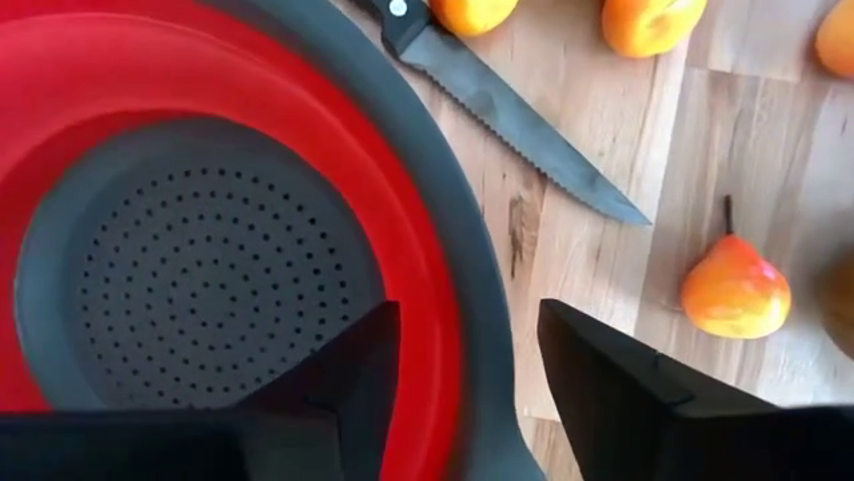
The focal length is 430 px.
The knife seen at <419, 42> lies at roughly 0.15 m from the camera.
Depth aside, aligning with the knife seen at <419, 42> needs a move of 0.02 m to the left and 0.07 m up.
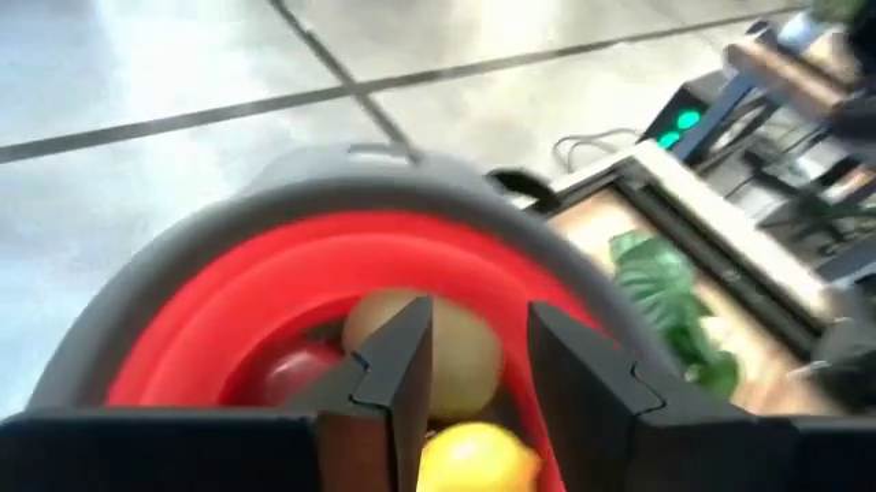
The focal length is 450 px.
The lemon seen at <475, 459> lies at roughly 0.16 m from the camera.
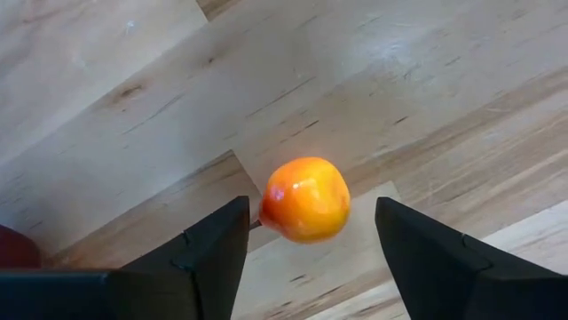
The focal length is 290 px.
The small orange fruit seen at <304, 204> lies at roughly 0.10 m from the camera.
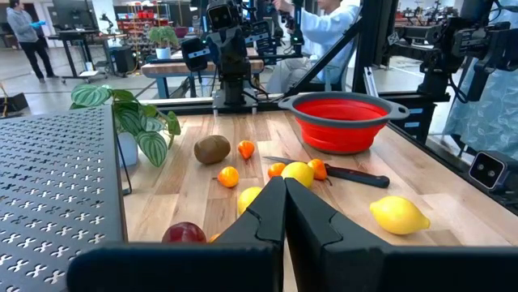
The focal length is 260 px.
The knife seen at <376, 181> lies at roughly 0.43 m from the camera.
